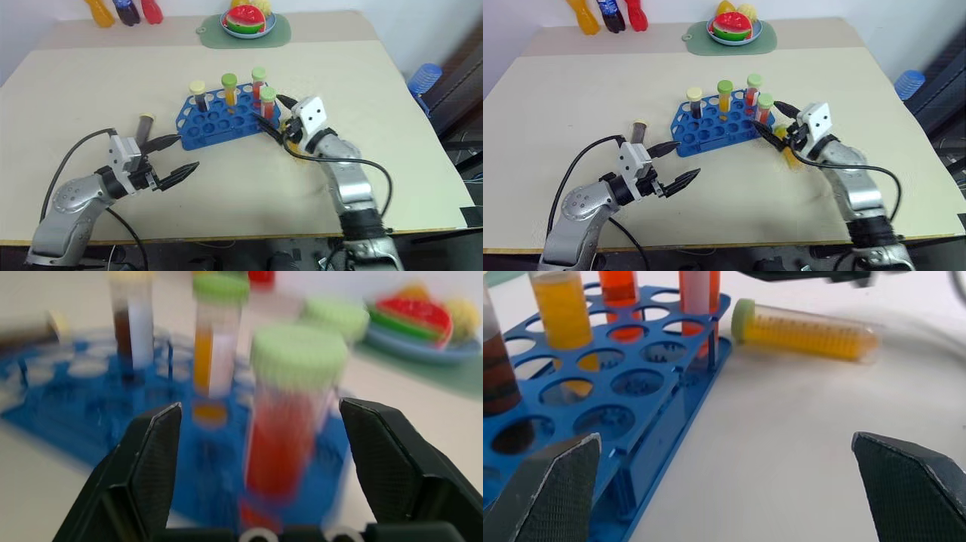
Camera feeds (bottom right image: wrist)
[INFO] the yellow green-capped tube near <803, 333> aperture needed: 3.3 cm
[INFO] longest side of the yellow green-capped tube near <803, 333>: 11.2 cm
